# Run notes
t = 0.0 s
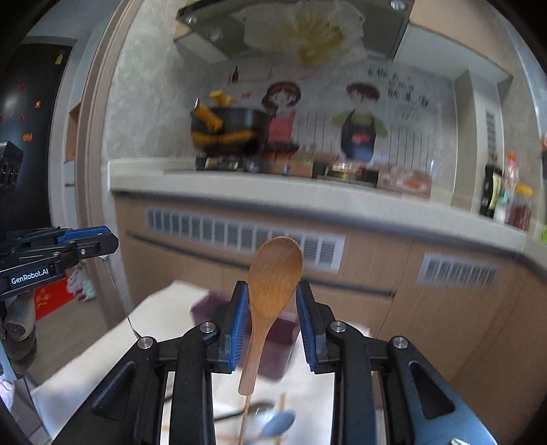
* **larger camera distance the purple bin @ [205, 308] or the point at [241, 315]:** The purple bin @ [205, 308]
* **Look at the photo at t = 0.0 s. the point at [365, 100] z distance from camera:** 768 mm
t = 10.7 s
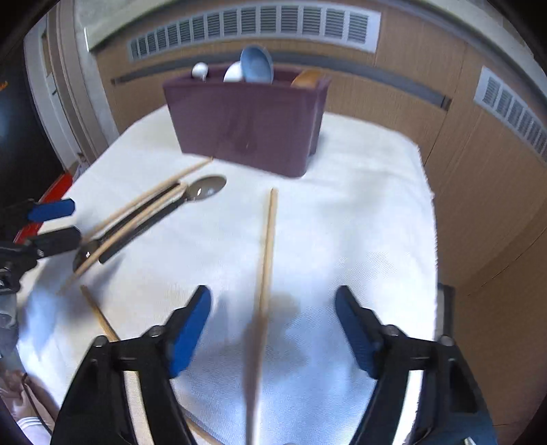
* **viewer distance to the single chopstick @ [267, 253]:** 168 mm
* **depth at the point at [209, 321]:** 135 mm
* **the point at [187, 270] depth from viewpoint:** 159 mm
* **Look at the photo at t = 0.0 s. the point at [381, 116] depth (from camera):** 769 mm
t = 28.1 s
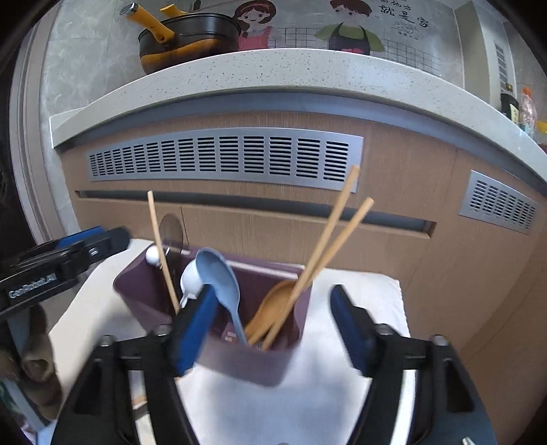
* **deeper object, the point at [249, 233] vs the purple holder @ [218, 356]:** The point at [249, 233]
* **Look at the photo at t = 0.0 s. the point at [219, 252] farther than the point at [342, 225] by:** 109 mm
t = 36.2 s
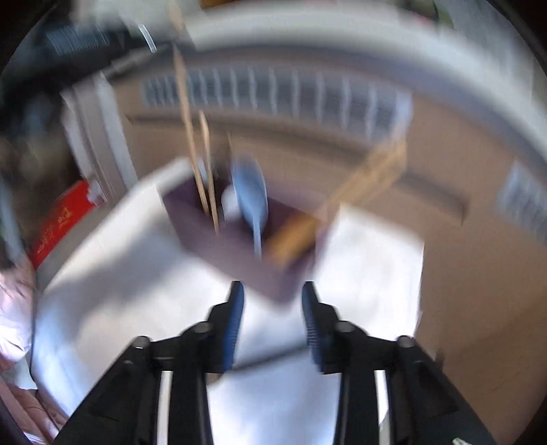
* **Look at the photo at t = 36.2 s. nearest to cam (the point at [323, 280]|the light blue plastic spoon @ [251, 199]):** The light blue plastic spoon @ [251, 199]
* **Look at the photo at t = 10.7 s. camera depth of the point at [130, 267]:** 158 mm
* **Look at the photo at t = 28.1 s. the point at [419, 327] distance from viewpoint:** 391 mm
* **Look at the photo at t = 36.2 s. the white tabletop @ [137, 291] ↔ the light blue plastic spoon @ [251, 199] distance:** 207 mm
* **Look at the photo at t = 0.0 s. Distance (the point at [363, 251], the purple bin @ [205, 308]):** 341 mm
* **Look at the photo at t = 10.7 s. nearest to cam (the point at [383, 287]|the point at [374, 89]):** The point at [383, 287]
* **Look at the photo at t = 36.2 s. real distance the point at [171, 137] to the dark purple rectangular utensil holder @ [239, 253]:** 432 mm
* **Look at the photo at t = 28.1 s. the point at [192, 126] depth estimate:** 275 mm
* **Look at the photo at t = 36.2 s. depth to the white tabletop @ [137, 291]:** 243 mm
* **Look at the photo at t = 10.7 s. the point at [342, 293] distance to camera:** 104 mm
